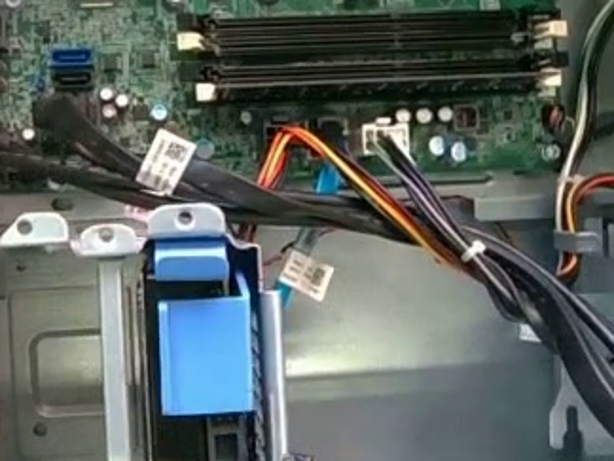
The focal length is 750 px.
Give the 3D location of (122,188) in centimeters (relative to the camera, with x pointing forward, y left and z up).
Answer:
(24.9, 6.3, 1.4)

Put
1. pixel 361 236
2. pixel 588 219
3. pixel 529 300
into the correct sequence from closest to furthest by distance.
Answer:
pixel 529 300 < pixel 588 219 < pixel 361 236

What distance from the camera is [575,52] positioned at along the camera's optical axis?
0.35 metres

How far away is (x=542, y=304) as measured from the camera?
0.877ft

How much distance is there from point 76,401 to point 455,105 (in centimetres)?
20.5

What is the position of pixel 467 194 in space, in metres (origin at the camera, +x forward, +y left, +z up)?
(0.343, -0.070, 0.016)

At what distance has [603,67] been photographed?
0.35 m

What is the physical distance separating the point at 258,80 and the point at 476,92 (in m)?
0.10

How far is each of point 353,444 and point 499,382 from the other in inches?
2.85

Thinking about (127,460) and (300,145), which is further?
(300,145)

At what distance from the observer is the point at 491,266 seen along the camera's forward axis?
0.27 metres

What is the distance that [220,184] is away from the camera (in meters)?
0.24

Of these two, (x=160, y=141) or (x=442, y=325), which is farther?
(x=442, y=325)

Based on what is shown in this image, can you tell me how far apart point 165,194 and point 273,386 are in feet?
0.29

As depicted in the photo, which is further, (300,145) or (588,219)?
(588,219)

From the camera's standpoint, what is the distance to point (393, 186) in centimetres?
31.7

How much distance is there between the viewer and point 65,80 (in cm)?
29.3

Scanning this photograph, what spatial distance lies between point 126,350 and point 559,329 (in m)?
0.15

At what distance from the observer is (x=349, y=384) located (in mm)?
341

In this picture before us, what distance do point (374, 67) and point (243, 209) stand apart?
0.327ft

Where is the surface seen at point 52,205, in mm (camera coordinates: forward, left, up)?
(307, 108, 10)

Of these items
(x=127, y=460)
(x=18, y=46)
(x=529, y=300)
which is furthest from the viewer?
(x=18, y=46)

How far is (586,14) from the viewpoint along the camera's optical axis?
351 millimetres
